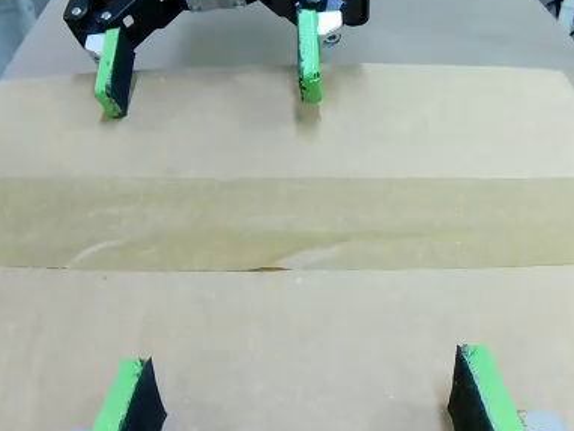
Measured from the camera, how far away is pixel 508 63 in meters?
0.478

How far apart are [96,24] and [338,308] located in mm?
183

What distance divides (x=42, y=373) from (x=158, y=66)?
1.196ft

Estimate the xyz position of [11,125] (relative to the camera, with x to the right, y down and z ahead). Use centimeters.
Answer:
(-13.6, -4.4, 24.4)

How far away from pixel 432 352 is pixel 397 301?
0.99 inches

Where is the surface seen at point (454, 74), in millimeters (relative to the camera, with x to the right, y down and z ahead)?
(88, -73, 270)

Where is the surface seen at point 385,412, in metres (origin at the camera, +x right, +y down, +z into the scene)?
(0.027, 0.054, 0.142)

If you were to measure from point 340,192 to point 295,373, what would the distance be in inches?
3.23

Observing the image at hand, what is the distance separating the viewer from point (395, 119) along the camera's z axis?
244mm

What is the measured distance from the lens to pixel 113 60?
0.234 m

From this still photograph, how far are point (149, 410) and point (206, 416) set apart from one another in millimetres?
21

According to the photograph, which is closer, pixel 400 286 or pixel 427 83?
pixel 400 286

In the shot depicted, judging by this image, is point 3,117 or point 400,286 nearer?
point 400,286

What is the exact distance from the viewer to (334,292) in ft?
0.588

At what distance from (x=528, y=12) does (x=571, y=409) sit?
0.542 metres

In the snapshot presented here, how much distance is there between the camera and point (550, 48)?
503 mm

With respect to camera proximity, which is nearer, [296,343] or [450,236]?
[296,343]

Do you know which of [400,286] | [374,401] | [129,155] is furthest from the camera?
[129,155]

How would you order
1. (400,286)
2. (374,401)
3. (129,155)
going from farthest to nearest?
(129,155), (400,286), (374,401)

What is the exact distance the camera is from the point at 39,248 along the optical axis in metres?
0.191

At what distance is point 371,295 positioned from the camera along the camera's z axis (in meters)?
0.177

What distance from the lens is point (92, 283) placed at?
18.1cm

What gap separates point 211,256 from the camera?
0.623ft
